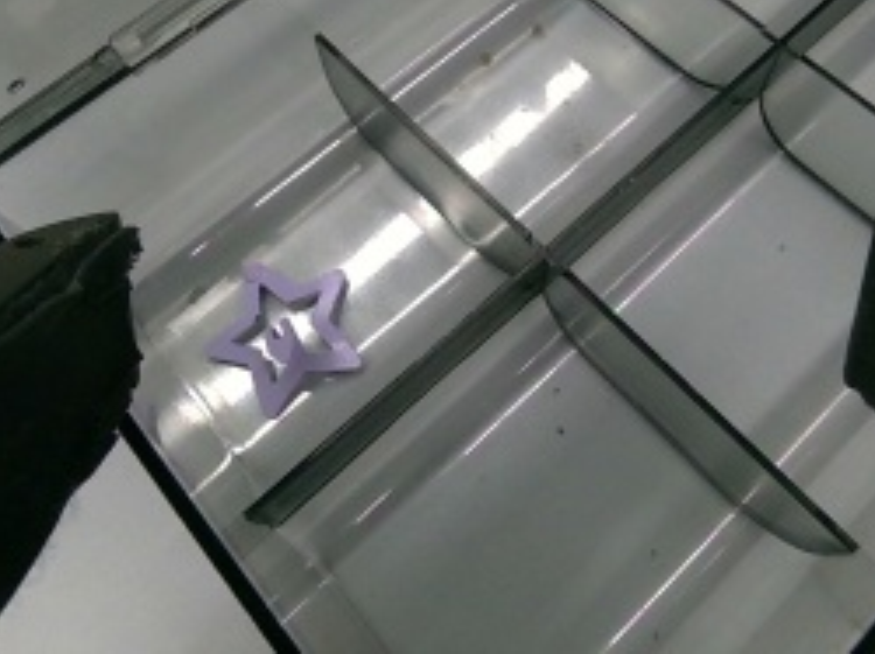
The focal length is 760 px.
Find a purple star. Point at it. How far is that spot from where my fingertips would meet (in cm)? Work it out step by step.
Where the fingertips would meet: at (509, 248), depth ≈ 11.2 cm
Purple star: at (302, 365), depth ≈ 14.1 cm
Ahead = object depth - fingertip depth = 14.1 - 11.2 = 2.9 cm
Right of the fingertips ≈ -3.6 cm
Down from the fingertips ≈ 2.2 cm
Total distance = √(ahead² + right² + down²) = √(2.9² + (-3.6)² + 2.2²) = 5.1 cm
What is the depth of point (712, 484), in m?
0.13
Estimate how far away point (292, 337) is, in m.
0.14
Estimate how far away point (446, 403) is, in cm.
13.7
